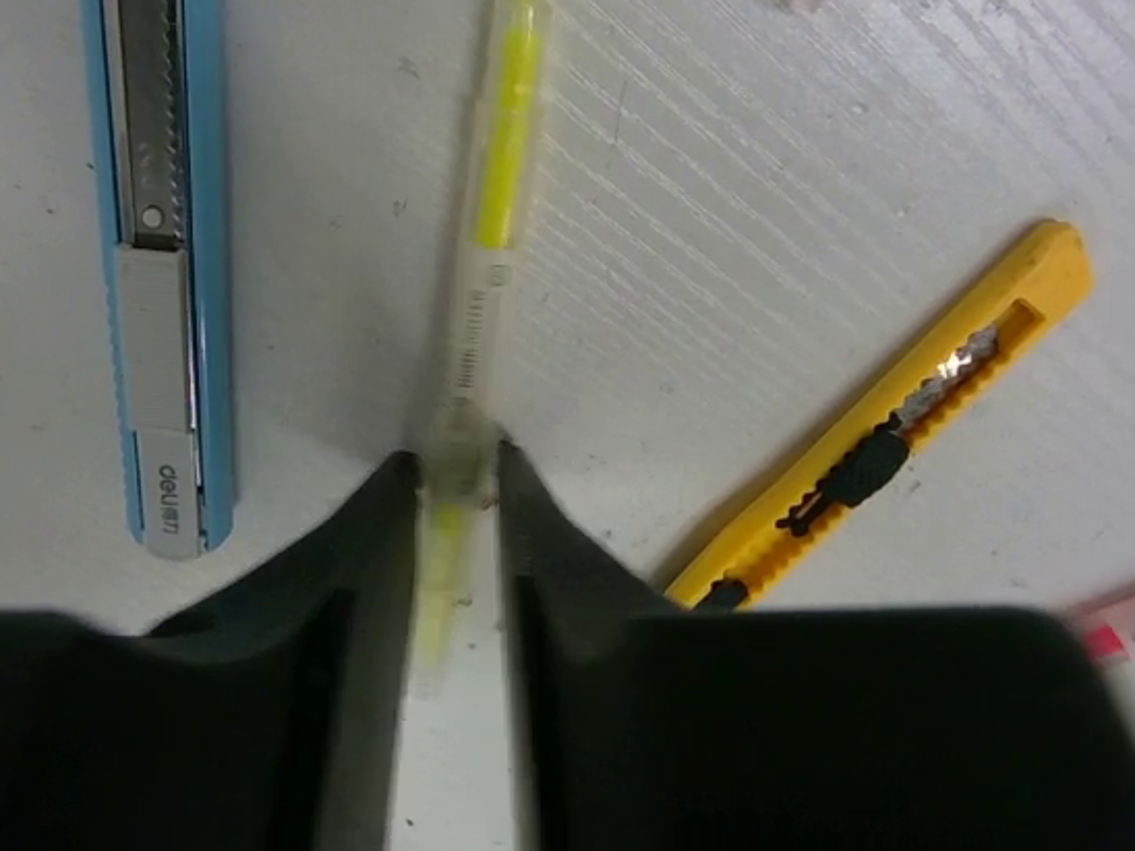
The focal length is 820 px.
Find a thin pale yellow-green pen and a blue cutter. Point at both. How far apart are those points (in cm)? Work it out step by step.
Thin pale yellow-green pen: at (500, 166), depth ≈ 12.3 cm
Blue cutter: at (152, 189), depth ≈ 12.0 cm
Difference in the image plane ≈ 5.1 cm
Depth difference = 12.3 - 12.0 = 0.3 cm
Total distance = sqrt(difference in the image plane^2 + depth difference^2) = sqrt(5.1^2 + 0.3^2) = 5.1 cm
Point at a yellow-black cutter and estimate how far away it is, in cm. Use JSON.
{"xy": [897, 435], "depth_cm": 13.8}
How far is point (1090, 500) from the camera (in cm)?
15.0
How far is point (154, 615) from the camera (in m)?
0.174
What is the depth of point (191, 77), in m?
0.114
